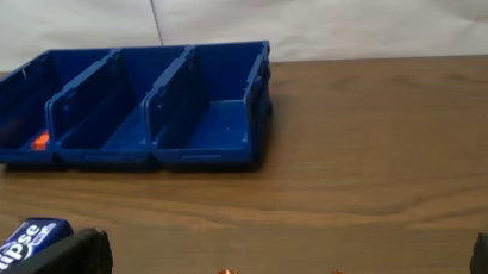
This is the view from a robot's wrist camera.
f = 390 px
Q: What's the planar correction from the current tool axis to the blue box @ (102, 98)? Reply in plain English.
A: Aligning the claw with the blue box @ (102, 98) in the tool frame takes 22.1 cm to the left and 11.7 cm down.
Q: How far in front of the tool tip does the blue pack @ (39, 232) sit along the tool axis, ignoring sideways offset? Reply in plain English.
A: Only counting the approach direction, the blue pack @ (39, 232) is forward of the fingertip plane by 14.2 cm.
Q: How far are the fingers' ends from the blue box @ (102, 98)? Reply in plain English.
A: Measured from the fingertips, the blue box @ (102, 98) is 40.0 cm away.
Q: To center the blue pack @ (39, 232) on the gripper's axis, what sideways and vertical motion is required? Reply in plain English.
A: To line the gripper up with the blue pack @ (39, 232) in its own frame, it should move 20.0 cm to the left and 14.8 cm down.
